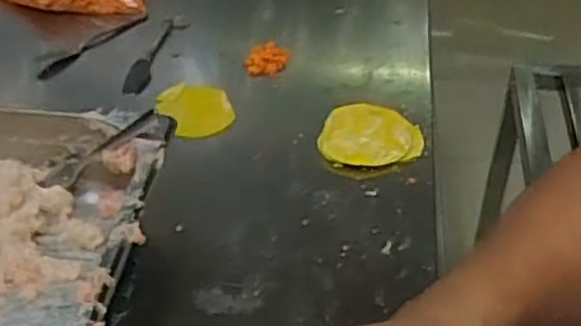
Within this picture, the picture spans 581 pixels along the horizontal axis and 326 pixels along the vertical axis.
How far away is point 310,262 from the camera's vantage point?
500 mm

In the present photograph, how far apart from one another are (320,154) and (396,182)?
0.219 ft

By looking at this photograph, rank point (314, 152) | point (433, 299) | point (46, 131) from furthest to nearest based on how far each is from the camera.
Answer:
point (314, 152), point (46, 131), point (433, 299)

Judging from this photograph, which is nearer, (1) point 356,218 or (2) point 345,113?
(1) point 356,218

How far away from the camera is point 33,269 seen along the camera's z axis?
18.76 inches

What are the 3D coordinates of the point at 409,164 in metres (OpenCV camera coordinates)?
(0.098, 0.002, 0.591)

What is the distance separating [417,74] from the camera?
2868 mm

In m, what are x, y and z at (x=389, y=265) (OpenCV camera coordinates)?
(0.070, 0.072, 0.504)

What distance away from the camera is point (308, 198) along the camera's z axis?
55.4 cm

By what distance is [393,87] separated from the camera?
2794mm

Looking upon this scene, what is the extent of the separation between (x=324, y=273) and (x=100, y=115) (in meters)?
0.19

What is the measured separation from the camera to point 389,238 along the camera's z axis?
52.2 cm

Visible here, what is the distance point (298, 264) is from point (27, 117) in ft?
0.72

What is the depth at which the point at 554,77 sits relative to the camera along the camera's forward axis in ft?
3.67

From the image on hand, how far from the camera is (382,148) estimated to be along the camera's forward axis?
0.59m

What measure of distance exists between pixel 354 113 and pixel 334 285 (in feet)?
0.62

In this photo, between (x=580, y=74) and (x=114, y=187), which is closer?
(x=114, y=187)

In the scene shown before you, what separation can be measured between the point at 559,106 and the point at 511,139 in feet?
0.30

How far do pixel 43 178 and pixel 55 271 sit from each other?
0.09 metres

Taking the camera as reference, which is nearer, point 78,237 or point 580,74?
point 78,237

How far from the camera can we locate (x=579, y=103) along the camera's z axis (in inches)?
45.42

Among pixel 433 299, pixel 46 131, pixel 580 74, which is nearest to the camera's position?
pixel 433 299

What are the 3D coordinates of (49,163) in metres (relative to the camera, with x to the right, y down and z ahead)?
(-0.176, 0.001, 0.534)
